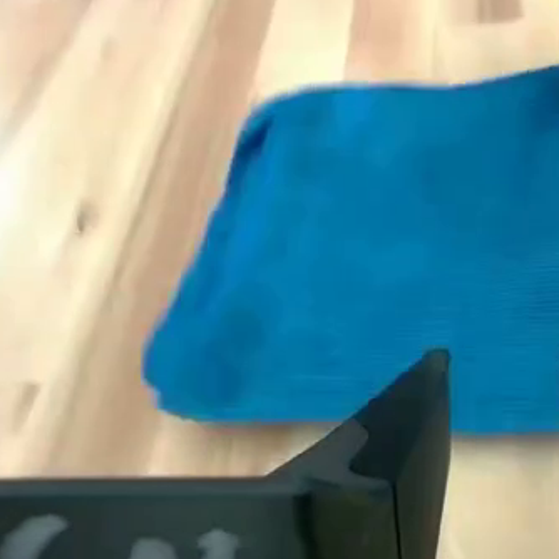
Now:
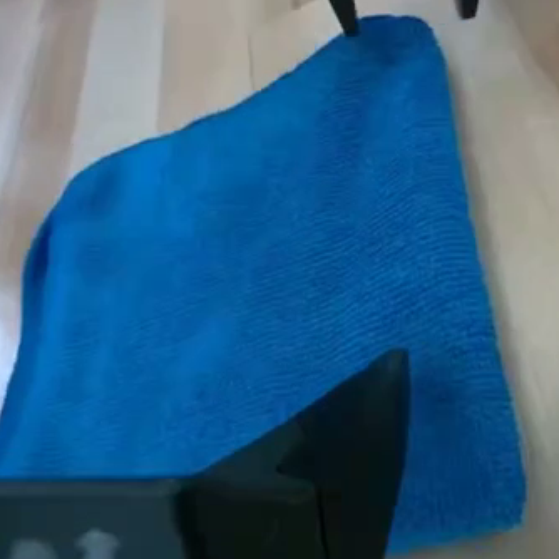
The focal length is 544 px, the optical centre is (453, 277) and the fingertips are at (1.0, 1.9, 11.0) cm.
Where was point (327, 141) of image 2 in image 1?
[508, 153]
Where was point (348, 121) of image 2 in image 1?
[526, 146]
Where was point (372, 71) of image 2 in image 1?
[546, 114]
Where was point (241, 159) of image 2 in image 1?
[437, 136]
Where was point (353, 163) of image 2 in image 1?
[527, 179]
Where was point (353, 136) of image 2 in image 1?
[529, 159]
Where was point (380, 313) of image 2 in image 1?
[533, 285]
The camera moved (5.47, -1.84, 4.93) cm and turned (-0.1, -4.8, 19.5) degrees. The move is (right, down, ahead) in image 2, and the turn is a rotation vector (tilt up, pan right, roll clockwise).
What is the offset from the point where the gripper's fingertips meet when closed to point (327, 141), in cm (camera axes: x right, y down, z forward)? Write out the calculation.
In image 1: (508, 153)
Lens distortion: small
Without the rotation = (508, 153) rotated by (0.1, 4.8, -19.5) degrees = (508, 132)
Parallax in x = 508 - 327 = 181 px
Pixels from centre = 508 - 453 = 55 px
Depth = (focal length * move right - pixels from centre * move ahead) / parallax = (544 * 5.47 - 55 * 4.93) / 181 = (2975.68 - 271.15) / 181 = 2704.53 / 181 = 14.9 cm
Right of the camera = (x - centre x) * depth / focal length = (327 - 453) * 14.9 / 544 = -3.5 cm
Down from the camera = (y - centre y) * depth / focal length = (141 - 277) * 14.9 / 544 = -3.7 cm
Offset = (right, down, depth) - fingertips = (-3.5, -3.7, 14.9) - (1.0, 1.9, 11.0) = (-4.5, -5.6, 3.9) cm
If I closed now, would that point be between the fingertips? no
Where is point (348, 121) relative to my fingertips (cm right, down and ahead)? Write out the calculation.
In image 1: (526, 146)
Lens distortion: small
Without the rotation = (526, 146) rotated by (0.1, 4.8, -19.5) degrees = (523, 119)
Parallax in x = 523 - 348 = 175 px
Pixels from centre = 523 - 453 = 70 px
Depth = (focal length * move right - pixels from centre * move ahead) / parallax = (544 * 5.47 - 70 * 4.93) / 175 = (2975.68 - 345.1) / 175 = 2630.58 / 175 = 15.0 cm
Right of the camera = (x - centre x) * depth / focal length = (348 - 453) * 15.0 / 544 = -2.9 cm
Down from the camera = (y - centre y) * depth / focal length = (121 - 277) * 15.0 / 544 = -4.3 cm
Offset = (right, down, depth) - fingertips = (-2.9, -4.3, 15.0) - (1.0, 1.9, 11.0) = (-3.9, -6.2, 4.0) cm
If I closed now, would that point be between the fingertips? no
